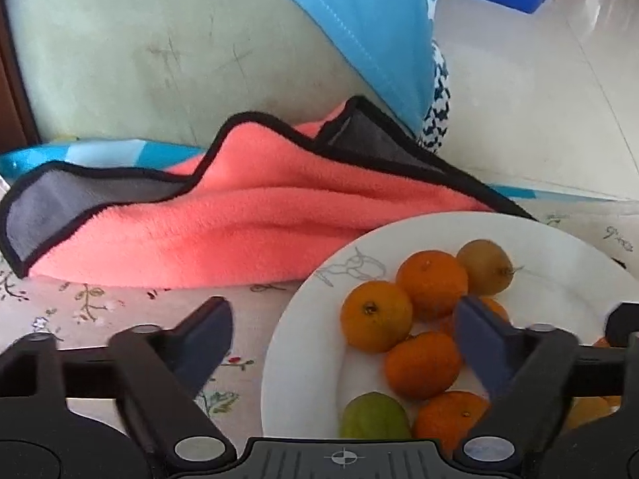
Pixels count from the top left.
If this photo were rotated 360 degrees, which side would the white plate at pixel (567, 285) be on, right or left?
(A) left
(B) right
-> (B) right
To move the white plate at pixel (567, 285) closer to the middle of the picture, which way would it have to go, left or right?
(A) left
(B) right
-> (A) left
